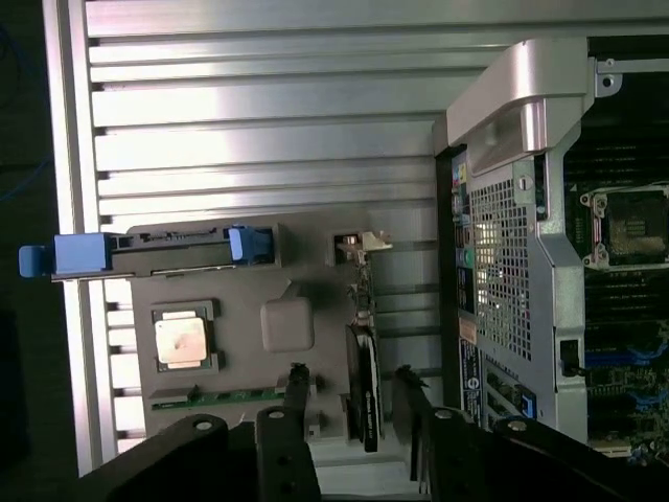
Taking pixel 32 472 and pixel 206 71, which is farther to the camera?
pixel 32 472

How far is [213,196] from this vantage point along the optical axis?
37.8cm

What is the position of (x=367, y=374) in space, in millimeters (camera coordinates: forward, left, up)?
(304, -25, -88)

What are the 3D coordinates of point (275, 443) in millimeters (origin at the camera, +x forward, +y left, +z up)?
(91, 13, -42)

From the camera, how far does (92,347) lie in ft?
1.239

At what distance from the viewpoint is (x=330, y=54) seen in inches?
14.77

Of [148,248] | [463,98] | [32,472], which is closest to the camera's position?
[148,248]

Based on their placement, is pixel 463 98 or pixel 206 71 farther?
pixel 206 71

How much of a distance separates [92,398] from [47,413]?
3.590ft

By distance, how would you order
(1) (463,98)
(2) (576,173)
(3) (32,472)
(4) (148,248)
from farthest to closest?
(3) (32,472) → (2) (576,173) → (1) (463,98) → (4) (148,248)

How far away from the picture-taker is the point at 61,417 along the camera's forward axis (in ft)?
3.968

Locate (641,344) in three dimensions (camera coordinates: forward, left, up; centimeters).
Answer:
(37.1, -28.0, -8.1)

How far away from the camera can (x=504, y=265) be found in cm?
27.5

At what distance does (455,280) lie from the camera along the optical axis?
0.369m

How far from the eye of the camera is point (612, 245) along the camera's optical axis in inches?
14.47

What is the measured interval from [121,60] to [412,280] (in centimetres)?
33.5

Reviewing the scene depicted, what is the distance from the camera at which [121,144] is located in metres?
0.374

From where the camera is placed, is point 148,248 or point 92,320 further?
point 92,320

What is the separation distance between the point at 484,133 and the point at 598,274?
173 millimetres

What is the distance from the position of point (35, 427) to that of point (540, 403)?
1.465 m

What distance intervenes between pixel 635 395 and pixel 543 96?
12.32 inches

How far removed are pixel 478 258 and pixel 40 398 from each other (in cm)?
139.2

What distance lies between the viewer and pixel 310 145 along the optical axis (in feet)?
1.241
